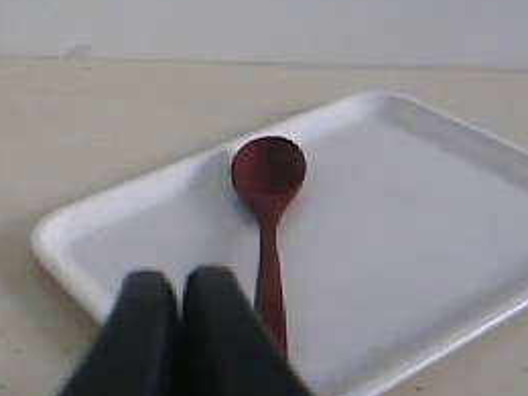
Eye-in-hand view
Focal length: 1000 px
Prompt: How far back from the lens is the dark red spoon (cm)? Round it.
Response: 54

